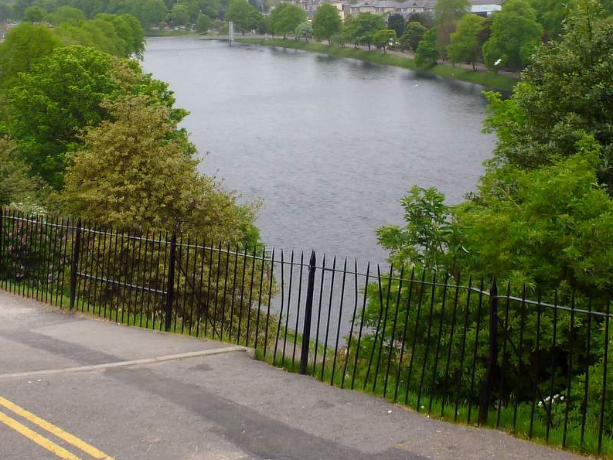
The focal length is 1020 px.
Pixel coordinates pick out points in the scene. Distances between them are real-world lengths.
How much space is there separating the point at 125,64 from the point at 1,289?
103 ft

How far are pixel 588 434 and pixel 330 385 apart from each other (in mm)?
3081

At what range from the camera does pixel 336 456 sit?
9237 mm

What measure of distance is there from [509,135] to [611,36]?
324cm

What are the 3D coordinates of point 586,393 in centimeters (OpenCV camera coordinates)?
(272, 160, 1004)

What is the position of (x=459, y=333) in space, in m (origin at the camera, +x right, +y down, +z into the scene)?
(1.84, 1.25, 12.38)

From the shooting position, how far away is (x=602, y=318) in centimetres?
1107

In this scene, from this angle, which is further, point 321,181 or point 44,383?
point 321,181

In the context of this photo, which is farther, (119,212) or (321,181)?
(321,181)

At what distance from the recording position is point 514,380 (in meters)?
12.0

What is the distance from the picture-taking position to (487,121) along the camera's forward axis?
25604 mm

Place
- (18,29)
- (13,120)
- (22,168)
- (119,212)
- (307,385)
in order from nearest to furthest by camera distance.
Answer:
(307,385) < (119,212) < (22,168) < (13,120) < (18,29)

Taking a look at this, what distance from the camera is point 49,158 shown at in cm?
5084

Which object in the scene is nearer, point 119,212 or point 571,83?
point 571,83

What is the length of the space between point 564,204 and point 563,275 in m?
0.94

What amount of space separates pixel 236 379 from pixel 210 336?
3.21 m

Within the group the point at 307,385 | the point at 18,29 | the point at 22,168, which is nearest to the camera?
the point at 307,385

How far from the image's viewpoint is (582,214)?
1261cm

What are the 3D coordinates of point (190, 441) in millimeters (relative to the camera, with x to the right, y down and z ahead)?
(-1113, 2029, 9734)

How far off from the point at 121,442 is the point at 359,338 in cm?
489

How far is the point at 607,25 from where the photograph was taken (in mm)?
23117

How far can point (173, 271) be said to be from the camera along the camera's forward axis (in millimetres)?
14282

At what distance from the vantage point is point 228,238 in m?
28.4
